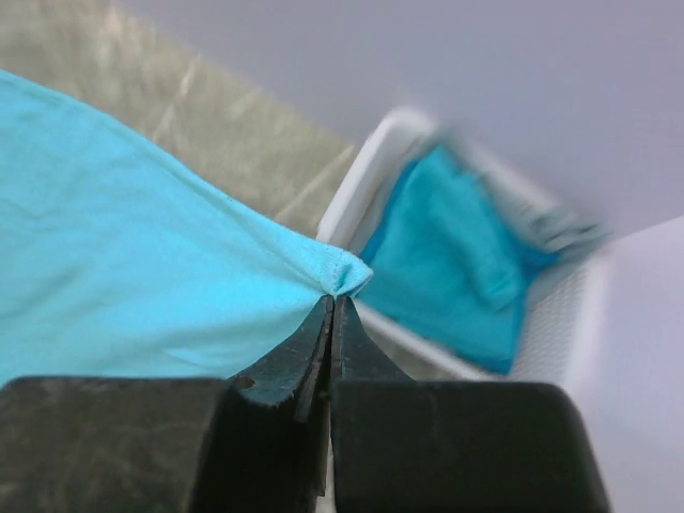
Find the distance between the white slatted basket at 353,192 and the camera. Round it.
Roughly 18 inches
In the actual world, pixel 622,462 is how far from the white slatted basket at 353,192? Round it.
Roughly 15 inches
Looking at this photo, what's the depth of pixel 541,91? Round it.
Roughly 17 inches
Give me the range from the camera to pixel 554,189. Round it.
Roughly 21 inches
